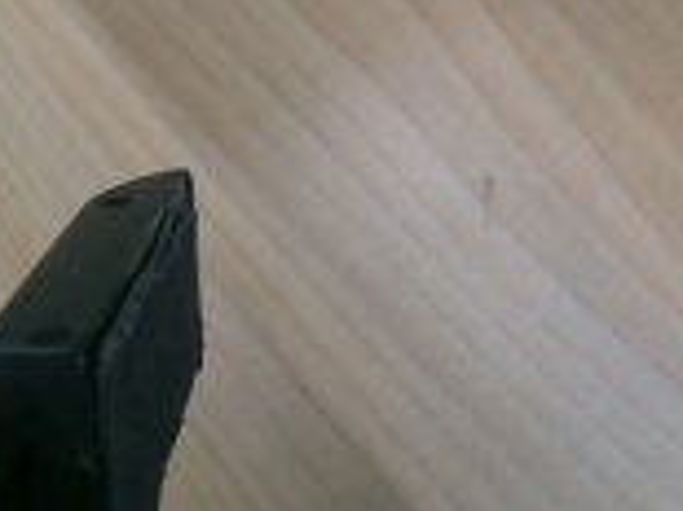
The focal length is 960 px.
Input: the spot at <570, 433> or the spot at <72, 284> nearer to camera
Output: the spot at <72, 284>
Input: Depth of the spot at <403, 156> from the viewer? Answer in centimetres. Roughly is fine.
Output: approx. 17 cm
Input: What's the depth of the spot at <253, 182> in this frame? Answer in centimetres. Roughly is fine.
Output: approx. 16 cm
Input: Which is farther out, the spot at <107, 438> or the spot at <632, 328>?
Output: the spot at <632, 328>
